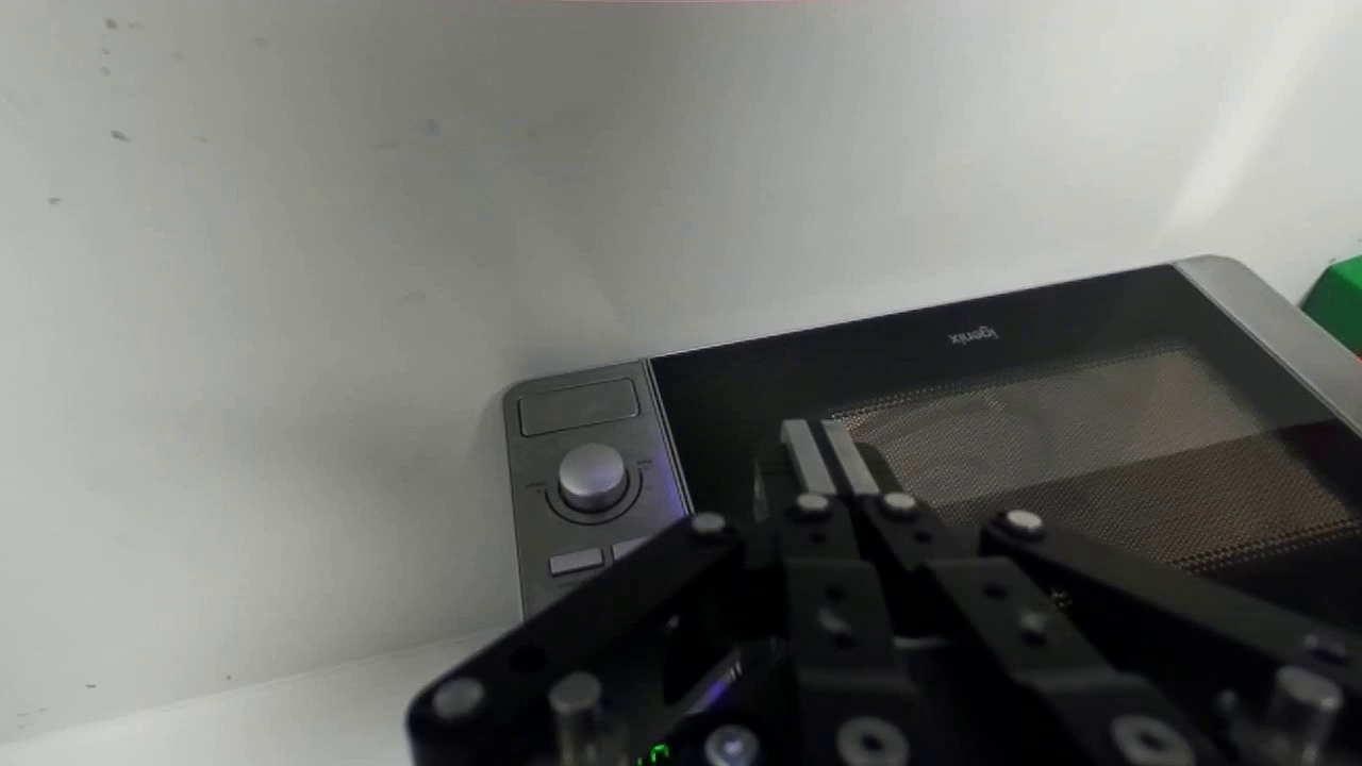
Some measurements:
[request] What does the round knob at [593, 482] measure across? In centimeters, please.
[reply] about 3.0 centimetres
